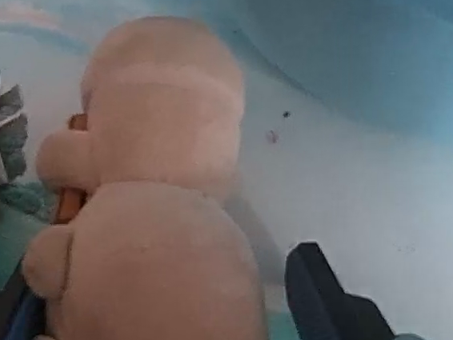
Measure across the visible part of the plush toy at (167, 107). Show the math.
Physical size ≈ 4.0 cm
Opposite edges: (81, 99), (241, 115)
Apparent size = √((241 - 81)² + (115 - 99)²) = 161 px
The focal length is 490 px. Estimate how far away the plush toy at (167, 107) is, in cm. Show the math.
Distance from the camera = focal length · physical size / apparent size = 490 · 4.0 / 161 = 12.2 cm
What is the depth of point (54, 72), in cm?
18.2
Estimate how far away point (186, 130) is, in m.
0.111
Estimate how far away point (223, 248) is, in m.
0.091
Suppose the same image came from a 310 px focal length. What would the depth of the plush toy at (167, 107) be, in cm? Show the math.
Distance from the camera = focal length · physical size / apparent size = 310 · 4.0 / 161 = 7.7 cm
